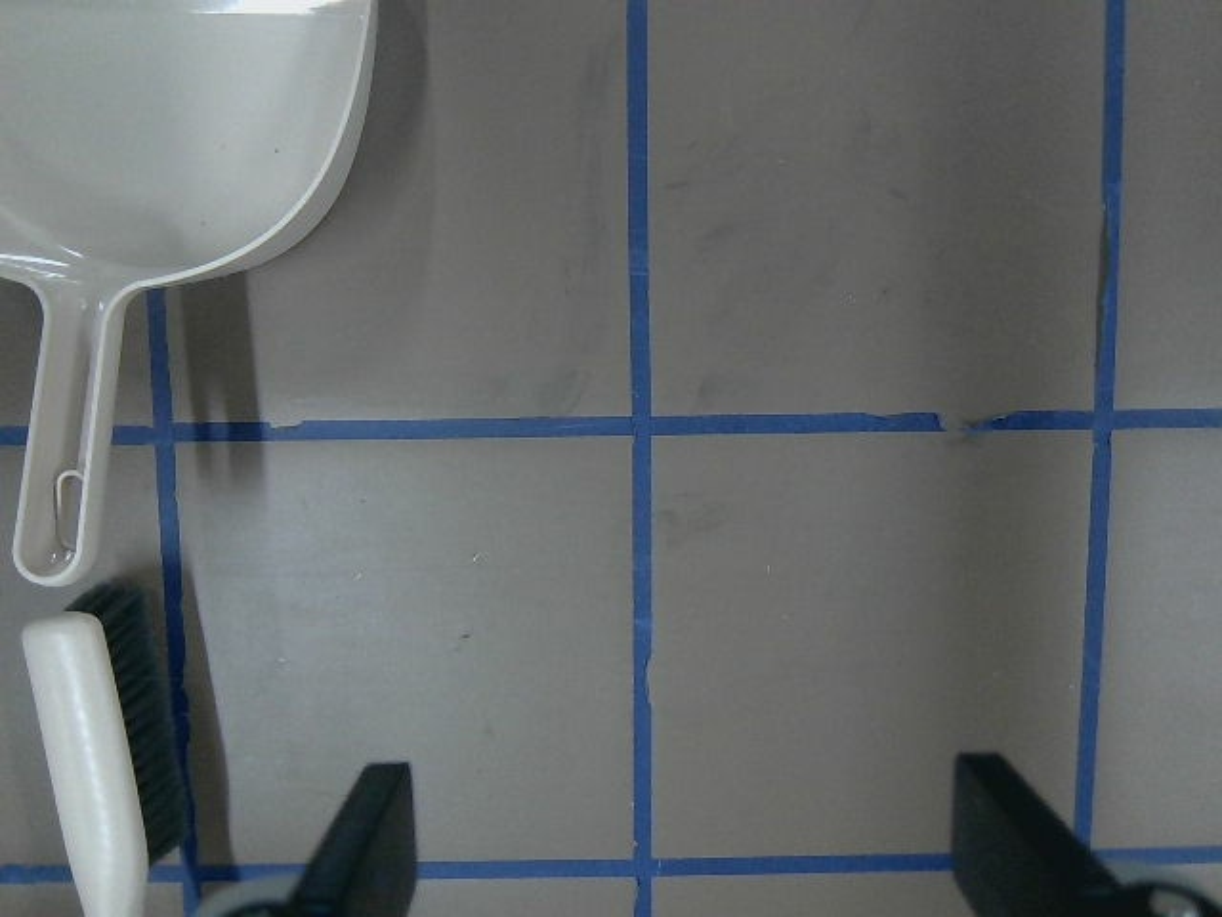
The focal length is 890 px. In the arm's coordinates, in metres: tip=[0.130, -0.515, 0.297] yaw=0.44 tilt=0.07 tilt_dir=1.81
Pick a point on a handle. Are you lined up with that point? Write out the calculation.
Handle: pixel (83, 325)
Going straight down, the gripper lands at: (635, 552)
Error right in the image ≈ -0.237 m
Error up in the image ≈ 0.115 m
Image right, in the arm's axes = (cos(yaw), sin(yaw)) = (cos(0.44), sin(0.44)) = (0.905, 0.426)
Image up, in the arm's axes = (-sin(yaw), cos(yaw)) = (-0.426, 0.905)
Move = error right * image right + error up * image up = -0.237 * (0.905, 0.426) + 0.115 * (-0.426, 0.905) = (-0.263, 0.003) m
Goal = tip + move = (0.130, -0.515) + (-0.263, 0.003) = (-0.133, -0.512) m
Distance to move = sqrt((-0.263)^2 + 0.003^2) = 0.263 m
Lined up (within 0.02 m)? 0.263 >= 0.02, so no
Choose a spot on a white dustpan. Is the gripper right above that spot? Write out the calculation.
White dustpan: pixel (180, 134)
Going straight down, the gripper lands at: (635, 552)
Error right in the image ≈ -0.218 m
Error up in the image ≈ 0.214 m
Image right, in the arm's axes = (cos(yaw), sin(yaw)) = (cos(0.44), sin(0.44)) = (0.905, 0.426)
Image up, in the arm's axes = (-sin(yaw), cos(yaw)) = (-0.426, 0.905)
Move = error right * image right + error up * image up = -0.218 * (0.905, 0.426) + 0.214 * (-0.426, 0.905) = (-0.288, 0.101) m
Goal = tip + move = (0.130, -0.515) + (-0.288, 0.101) = (-0.158, -0.414) m
Distance to move = sqrt((-0.288)^2 + 0.101^2) = 0.305 m
Lined up (within 0.02 m)? 0.305 >= 0.02, so no
